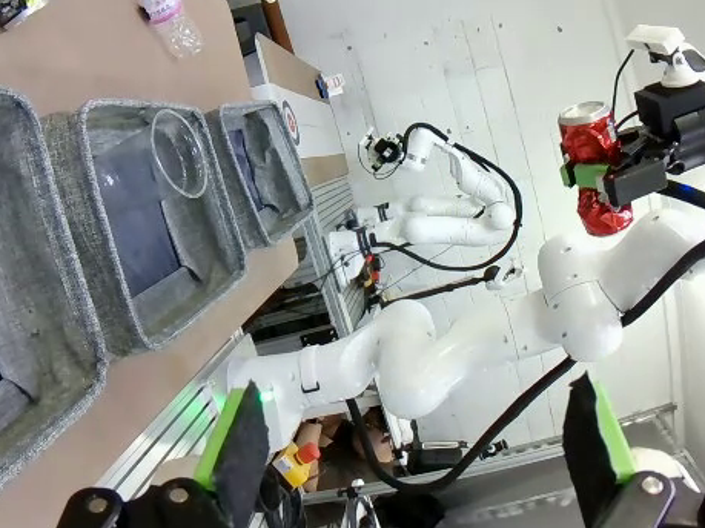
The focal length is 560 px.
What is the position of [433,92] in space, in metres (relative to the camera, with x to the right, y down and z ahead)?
(0.511, -1.087, 3.404)

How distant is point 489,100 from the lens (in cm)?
336.6

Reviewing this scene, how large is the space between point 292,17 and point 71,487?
350.7 cm

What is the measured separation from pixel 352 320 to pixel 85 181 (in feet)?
6.04

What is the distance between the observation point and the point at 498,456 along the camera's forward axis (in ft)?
12.14

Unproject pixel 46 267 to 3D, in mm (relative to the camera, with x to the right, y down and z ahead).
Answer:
(-222, 4, 364)

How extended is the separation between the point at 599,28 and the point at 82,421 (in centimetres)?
365.6

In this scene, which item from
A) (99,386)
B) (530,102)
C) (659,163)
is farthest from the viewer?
(530,102)

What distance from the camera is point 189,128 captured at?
2.130 ft

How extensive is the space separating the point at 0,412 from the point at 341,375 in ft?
2.24

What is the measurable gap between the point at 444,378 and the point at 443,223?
133.2 cm

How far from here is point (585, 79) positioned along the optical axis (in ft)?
10.62

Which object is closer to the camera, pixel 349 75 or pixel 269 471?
pixel 269 471

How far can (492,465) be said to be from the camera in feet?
12.15

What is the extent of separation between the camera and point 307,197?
1.05 m

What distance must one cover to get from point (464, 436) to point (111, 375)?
3672 mm

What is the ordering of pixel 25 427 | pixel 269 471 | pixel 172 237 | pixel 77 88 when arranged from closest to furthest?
pixel 25 427, pixel 77 88, pixel 172 237, pixel 269 471

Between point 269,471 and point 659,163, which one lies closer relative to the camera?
point 659,163

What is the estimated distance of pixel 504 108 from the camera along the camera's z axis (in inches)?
132.48

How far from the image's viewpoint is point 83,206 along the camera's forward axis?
41.2 cm

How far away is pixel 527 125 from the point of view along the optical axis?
132.61 inches

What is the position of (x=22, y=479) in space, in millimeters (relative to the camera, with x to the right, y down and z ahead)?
(-251, 163, 348)

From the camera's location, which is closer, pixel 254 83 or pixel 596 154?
pixel 596 154
